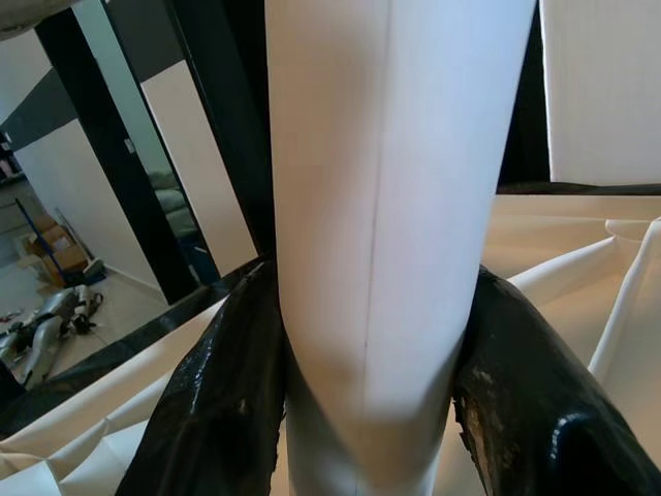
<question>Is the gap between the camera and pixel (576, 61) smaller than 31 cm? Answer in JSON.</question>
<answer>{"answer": false}</answer>
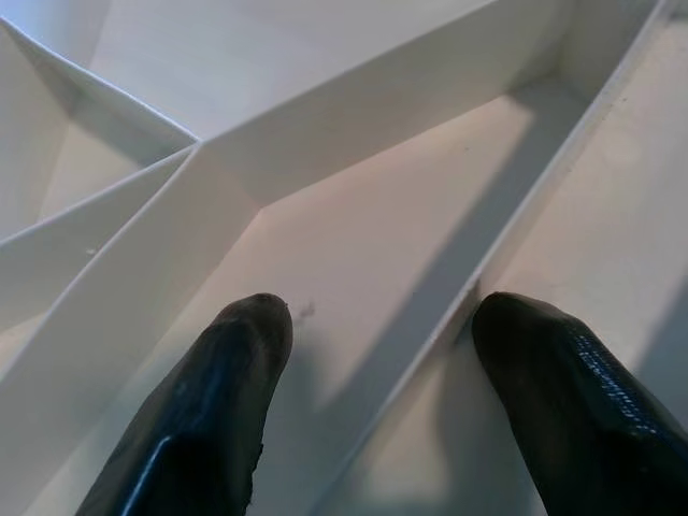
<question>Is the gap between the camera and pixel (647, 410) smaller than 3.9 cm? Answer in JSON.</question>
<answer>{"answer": false}</answer>
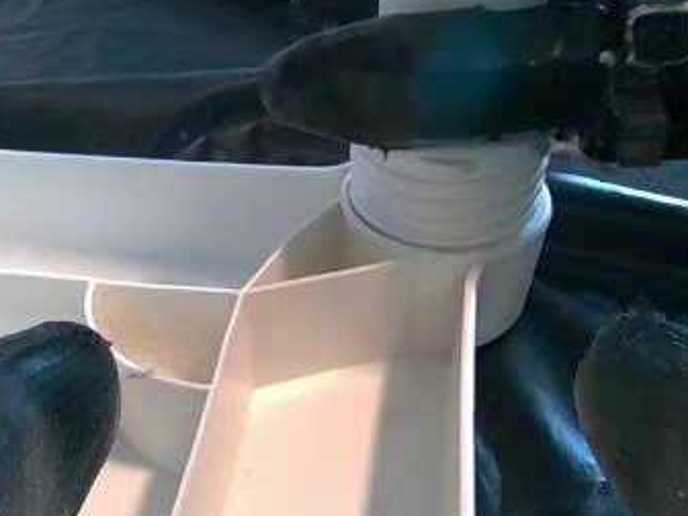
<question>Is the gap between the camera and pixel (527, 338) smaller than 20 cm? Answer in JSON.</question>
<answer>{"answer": false}</answer>
